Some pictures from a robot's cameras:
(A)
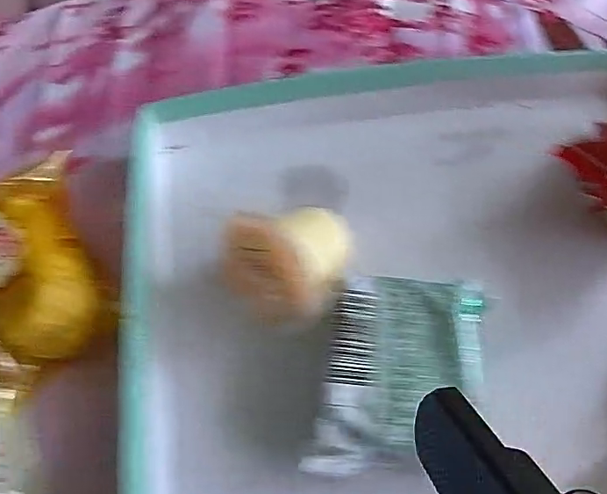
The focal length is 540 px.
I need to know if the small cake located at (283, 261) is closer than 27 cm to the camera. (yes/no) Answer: yes
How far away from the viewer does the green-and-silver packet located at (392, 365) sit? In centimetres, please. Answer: 16.9
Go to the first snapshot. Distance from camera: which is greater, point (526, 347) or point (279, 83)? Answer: point (279, 83)
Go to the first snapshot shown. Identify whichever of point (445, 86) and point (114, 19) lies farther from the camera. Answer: point (114, 19)
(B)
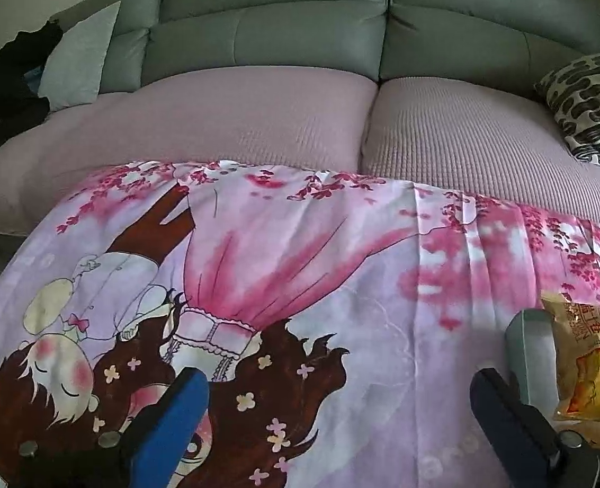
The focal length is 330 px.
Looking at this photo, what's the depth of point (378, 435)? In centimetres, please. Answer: 16.2
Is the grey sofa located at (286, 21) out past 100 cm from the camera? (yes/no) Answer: no
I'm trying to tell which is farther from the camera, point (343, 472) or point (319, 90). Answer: point (319, 90)
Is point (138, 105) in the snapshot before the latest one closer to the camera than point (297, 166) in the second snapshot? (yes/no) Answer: yes
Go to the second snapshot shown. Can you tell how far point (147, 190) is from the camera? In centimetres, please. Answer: 35.5
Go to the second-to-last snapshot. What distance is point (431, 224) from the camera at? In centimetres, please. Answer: 22.9
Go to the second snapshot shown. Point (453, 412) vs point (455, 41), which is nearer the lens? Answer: point (453, 412)
